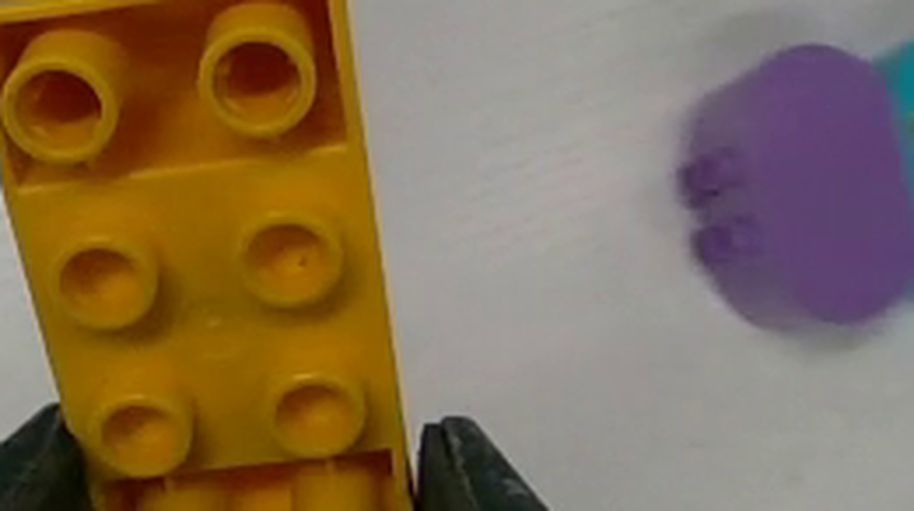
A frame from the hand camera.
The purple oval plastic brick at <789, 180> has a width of 1.9 inches.
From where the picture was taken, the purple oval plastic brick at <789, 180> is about 11.8 inches away.
